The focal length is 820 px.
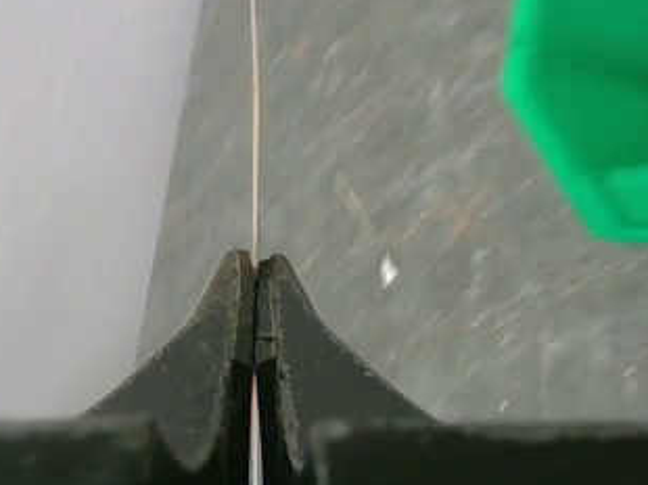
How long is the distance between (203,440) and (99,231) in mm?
804

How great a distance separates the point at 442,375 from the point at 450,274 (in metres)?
0.047

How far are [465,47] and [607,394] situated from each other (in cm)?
19.4

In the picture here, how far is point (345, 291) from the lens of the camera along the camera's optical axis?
0.479m

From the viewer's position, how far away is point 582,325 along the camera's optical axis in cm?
32.4

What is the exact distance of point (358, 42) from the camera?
0.521 metres

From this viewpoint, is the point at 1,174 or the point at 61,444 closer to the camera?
the point at 61,444

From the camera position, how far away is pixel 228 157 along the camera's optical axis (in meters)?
0.682

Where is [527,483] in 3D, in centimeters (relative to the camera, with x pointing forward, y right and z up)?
(3.4, 0.8, -1.0)

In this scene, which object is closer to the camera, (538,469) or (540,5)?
(538,469)

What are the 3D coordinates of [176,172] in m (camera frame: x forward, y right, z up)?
(0.794, -0.145, 0.069)

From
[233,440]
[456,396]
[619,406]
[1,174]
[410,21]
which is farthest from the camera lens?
[1,174]

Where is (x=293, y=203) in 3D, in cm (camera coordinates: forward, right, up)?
(55.8, -2.1, 2.7)

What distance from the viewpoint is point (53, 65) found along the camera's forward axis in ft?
2.701

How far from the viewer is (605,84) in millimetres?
269

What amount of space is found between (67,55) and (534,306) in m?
0.639

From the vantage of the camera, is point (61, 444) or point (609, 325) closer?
point (61, 444)

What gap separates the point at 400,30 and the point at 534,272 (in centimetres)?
19.4

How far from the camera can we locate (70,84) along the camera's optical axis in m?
0.831

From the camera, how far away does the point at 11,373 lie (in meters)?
0.803

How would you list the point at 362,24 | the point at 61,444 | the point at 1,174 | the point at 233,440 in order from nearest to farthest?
the point at 61,444, the point at 233,440, the point at 362,24, the point at 1,174

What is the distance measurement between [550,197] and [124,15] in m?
0.637

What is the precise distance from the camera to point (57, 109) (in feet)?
2.705
